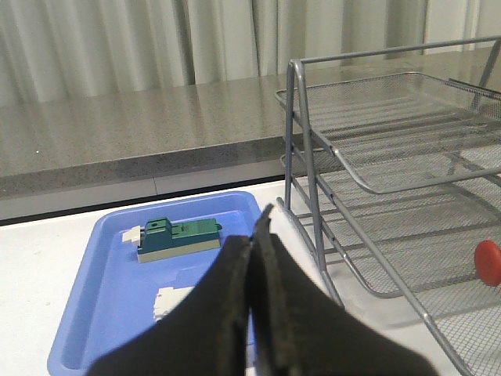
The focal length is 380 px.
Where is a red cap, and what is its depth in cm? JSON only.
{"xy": [488, 262], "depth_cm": 33.4}
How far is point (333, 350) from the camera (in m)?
0.063
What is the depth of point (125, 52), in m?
1.185
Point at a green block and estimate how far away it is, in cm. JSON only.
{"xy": [178, 237], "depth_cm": 55.4}
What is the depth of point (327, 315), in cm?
7.5
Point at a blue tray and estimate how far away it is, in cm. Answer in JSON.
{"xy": [102, 312], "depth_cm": 47.4}
